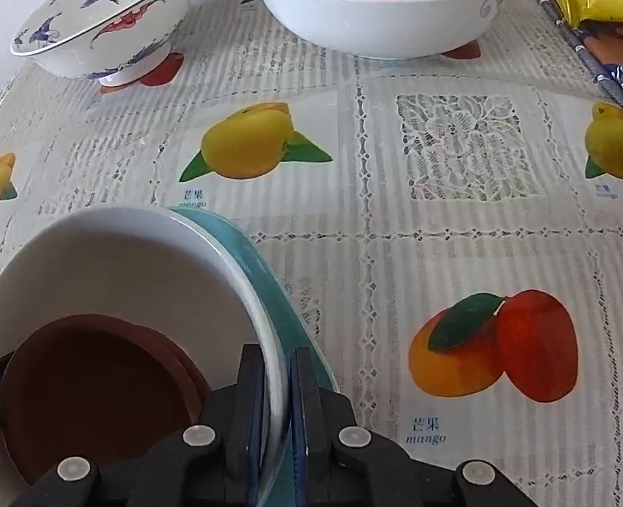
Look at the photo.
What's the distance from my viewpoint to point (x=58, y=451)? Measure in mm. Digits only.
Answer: 98
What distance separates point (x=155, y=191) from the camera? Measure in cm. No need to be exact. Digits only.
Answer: 23
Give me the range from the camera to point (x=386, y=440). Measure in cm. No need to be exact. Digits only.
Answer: 8
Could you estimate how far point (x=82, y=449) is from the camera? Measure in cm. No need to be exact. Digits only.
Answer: 10
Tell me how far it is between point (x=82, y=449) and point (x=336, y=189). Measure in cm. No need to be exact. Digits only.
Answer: 17
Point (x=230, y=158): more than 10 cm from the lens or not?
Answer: Yes
